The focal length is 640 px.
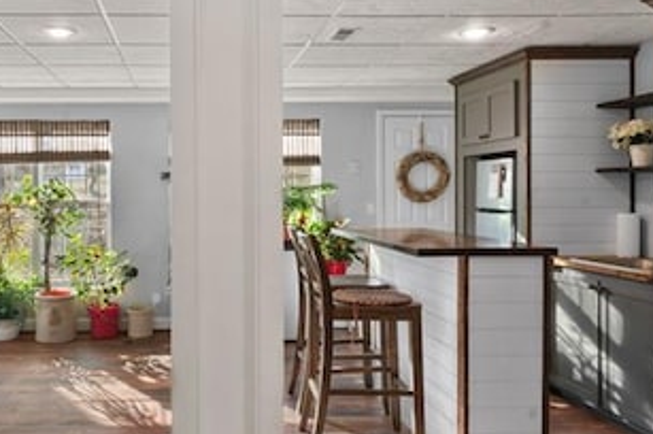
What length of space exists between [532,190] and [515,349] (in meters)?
1.82

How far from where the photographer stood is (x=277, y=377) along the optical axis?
4.98 feet

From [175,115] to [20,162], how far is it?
4.82m

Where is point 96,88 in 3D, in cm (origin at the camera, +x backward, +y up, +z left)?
(-530, 113, 200)

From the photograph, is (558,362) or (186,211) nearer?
(186,211)

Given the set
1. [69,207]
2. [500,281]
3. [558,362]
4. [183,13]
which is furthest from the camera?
[69,207]

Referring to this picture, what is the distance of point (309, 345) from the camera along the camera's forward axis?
3446 millimetres

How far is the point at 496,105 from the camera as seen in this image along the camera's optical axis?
499 cm

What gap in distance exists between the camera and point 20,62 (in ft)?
13.7

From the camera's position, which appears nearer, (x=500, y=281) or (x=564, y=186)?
(x=500, y=281)

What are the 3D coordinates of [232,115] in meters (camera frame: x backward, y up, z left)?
(-1.47, 0.23, 0.22)

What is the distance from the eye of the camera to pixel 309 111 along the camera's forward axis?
6166 millimetres

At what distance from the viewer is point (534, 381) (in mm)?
3080

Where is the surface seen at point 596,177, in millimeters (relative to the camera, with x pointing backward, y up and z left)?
(-4730, 263, -1723)

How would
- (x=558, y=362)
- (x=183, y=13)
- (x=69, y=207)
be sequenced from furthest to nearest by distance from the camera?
1. (x=69, y=207)
2. (x=558, y=362)
3. (x=183, y=13)

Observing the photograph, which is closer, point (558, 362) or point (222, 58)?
point (222, 58)

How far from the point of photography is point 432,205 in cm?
636

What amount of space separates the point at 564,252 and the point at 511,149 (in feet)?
2.52

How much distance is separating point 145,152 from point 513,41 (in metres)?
3.25

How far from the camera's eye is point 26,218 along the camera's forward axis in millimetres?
5579

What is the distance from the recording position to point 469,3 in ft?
11.3

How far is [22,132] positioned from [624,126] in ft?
15.6

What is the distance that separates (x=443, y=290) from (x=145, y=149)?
143 inches
